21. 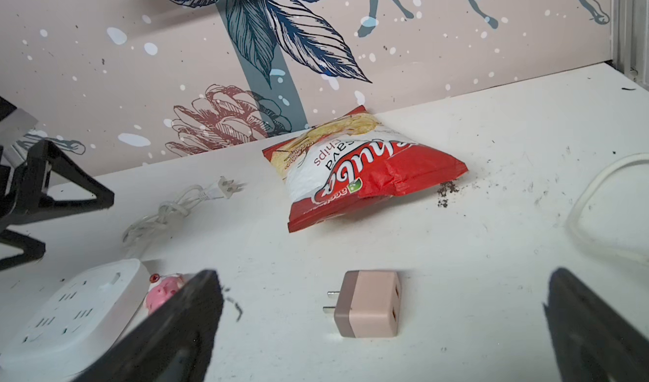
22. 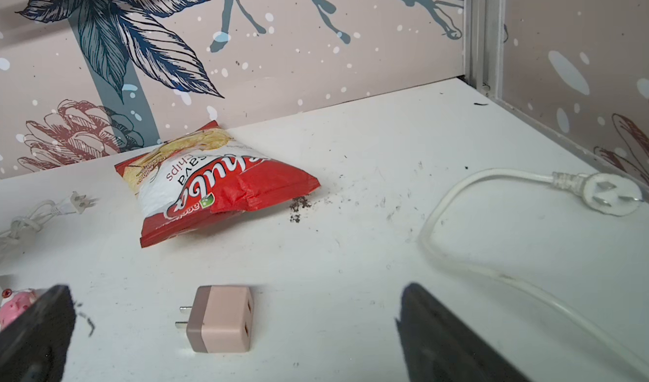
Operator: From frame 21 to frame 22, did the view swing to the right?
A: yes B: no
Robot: A: yes
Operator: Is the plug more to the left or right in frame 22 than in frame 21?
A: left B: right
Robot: A: left
